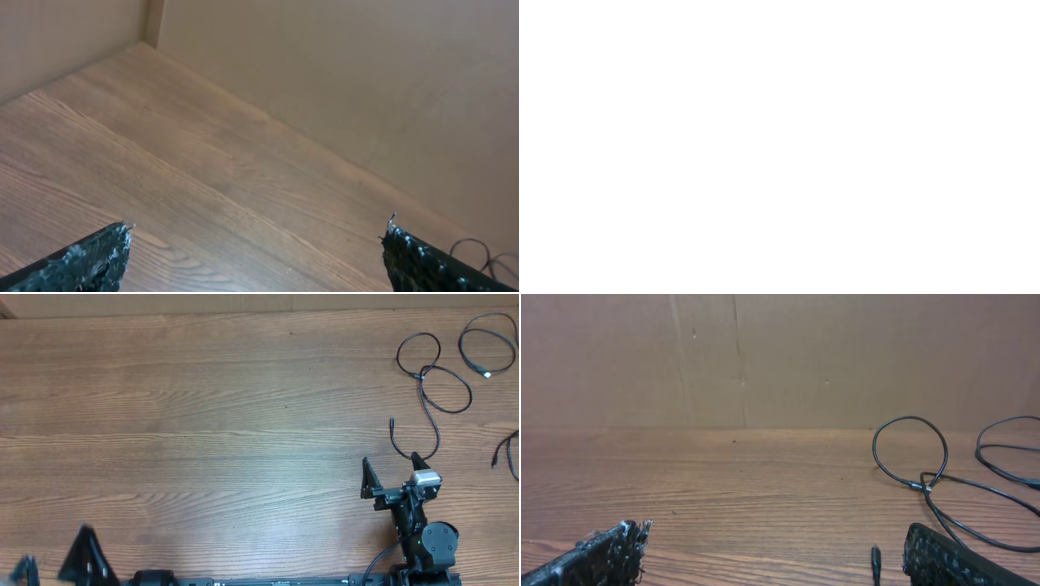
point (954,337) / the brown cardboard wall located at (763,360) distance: 387 mm
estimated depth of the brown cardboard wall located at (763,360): 585 mm
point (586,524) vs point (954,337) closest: point (586,524)
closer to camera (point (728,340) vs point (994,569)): point (994,569)
